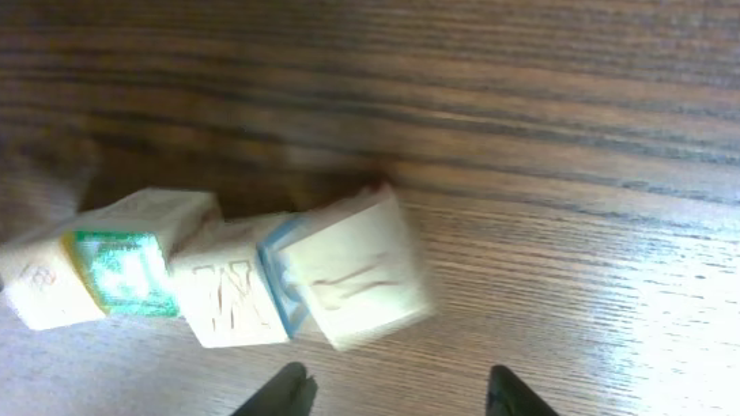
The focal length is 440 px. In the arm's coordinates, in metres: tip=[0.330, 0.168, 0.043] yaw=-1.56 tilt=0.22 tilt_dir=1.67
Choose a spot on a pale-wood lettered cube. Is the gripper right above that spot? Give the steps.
Pale-wood lettered cube: pixel (218, 278)
Spot straight below the gripper: (431, 264)
Offset right in the picture: about -0.055 m
Offset up in the picture: about 0.006 m (measured parallel to the ground, though from here the point appears below the landing spot)
Picture right, in the arm's axes = (cos(yaw), sin(yaw)) = (cos(-1.56), sin(-1.56)) = (0.011, -1.000)
Picture up, in the arm's axes = (-sin(yaw), cos(yaw)) = (1.000, 0.011)
Move = offset right * picture right + offset up * picture up = -0.055 * (0.011, -1.000) + 0.006 * (1.000, 0.011) = (0.005, 0.055) m
Goal = tip + move = (0.330, 0.168) + (0.005, 0.055) = (0.335, 0.223) m
Length of the move = sqrt(0.005^2 + 0.055^2) = 0.055 m
Lined up (within 0.02 m)? 0.055 >= 0.02, so no
